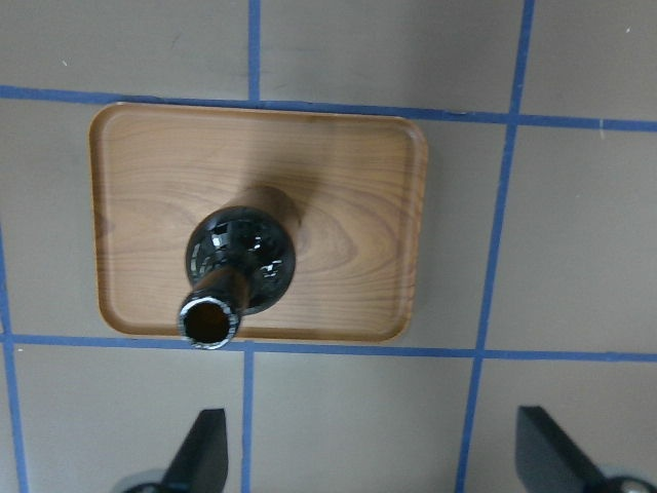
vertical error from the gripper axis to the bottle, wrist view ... Up: 0.039 metres
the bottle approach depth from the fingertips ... 0.127 metres
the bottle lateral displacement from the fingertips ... Left: 0.066 metres
